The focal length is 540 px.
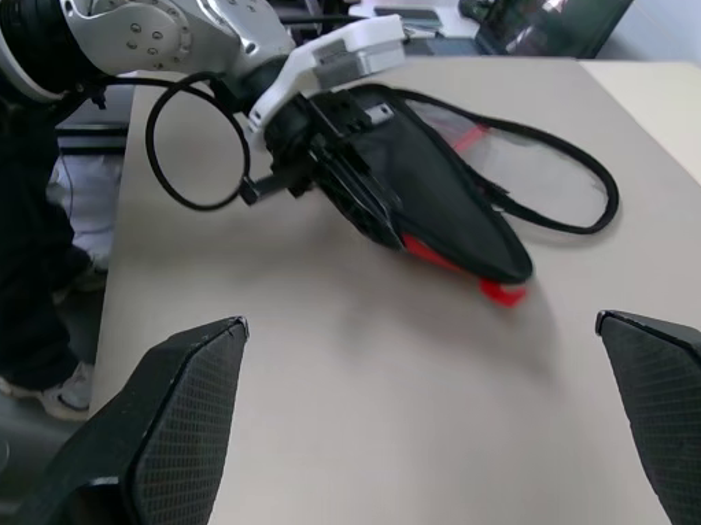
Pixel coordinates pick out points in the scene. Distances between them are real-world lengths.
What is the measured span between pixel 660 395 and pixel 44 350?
110.6 cm

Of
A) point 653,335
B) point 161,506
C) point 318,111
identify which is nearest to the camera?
point 161,506

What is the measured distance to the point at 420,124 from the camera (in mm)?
401

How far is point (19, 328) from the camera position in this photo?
929 millimetres

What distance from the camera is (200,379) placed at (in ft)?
0.260

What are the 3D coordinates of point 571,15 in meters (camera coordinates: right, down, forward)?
(0.380, -0.425, 0.933)

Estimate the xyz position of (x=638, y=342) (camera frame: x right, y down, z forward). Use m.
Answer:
(0.049, 0.014, 0.090)

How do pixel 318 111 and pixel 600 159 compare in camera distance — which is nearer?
pixel 318 111

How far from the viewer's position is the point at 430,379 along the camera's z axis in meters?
0.350

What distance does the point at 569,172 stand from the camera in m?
0.543

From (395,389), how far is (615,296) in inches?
8.07

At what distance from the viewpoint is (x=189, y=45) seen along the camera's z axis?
32.1cm

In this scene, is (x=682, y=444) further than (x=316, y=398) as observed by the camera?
No

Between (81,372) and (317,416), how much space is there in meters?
0.958

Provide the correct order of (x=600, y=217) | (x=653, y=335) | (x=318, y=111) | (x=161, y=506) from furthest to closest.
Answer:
(x=600, y=217) > (x=318, y=111) > (x=653, y=335) > (x=161, y=506)

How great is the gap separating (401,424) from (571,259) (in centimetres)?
21.9

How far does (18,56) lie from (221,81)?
11.7cm

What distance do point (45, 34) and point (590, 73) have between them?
65.9cm

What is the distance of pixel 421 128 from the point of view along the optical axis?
39.8 centimetres

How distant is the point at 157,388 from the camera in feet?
0.233

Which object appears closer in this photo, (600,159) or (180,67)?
(180,67)

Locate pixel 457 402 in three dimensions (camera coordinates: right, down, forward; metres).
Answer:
(0.068, 0.089, 0.339)

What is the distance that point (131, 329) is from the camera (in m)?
0.353
